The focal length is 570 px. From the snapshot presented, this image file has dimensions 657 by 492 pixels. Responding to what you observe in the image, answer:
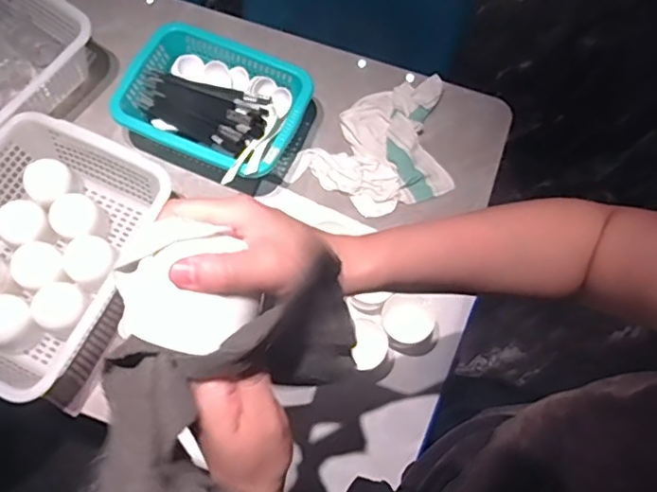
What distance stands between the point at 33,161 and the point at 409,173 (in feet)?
1.842

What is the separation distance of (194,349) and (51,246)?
0.607 metres

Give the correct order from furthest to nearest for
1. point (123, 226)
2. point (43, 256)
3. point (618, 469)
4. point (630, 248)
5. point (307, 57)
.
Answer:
1. point (307, 57)
2. point (123, 226)
3. point (43, 256)
4. point (630, 248)
5. point (618, 469)

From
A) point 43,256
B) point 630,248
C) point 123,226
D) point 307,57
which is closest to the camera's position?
point 630,248

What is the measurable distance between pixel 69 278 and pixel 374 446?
0.476 meters

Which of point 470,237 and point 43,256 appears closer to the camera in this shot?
point 470,237

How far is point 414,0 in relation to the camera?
121.4 cm

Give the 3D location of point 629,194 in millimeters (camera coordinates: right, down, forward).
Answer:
(908, -156, 1727)

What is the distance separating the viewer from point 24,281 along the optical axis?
80.1cm

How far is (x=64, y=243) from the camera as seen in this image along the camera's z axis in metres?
0.845

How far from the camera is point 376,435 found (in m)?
0.771

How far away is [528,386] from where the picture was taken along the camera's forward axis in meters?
1.503

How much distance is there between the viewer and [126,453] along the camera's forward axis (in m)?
0.307

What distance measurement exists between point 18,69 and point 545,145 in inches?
53.37

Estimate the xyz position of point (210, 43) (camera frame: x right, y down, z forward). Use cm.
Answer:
(-18.5, -31.8, 89.9)

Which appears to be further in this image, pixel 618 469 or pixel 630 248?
pixel 630 248

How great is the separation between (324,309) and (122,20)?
2.950 feet

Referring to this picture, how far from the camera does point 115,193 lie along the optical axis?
2.922ft

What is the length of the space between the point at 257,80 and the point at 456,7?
0.547m

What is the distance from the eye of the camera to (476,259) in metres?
0.386

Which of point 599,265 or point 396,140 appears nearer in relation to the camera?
point 599,265

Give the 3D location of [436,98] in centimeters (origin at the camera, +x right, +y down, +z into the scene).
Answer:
(18.0, -24.5, 95.0)

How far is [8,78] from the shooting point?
0.948 meters
